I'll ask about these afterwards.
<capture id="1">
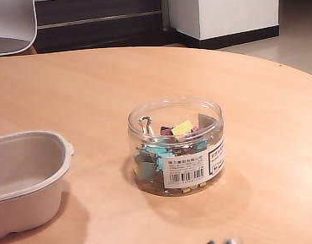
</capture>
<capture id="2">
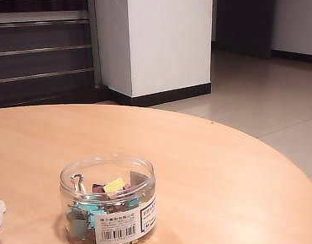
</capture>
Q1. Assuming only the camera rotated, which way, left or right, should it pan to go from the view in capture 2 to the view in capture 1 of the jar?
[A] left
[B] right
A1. A

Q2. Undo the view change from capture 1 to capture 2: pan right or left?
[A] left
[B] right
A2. A

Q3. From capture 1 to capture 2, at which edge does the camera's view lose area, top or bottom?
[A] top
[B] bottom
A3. B

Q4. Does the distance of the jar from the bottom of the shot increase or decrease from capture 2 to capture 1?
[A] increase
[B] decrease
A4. A

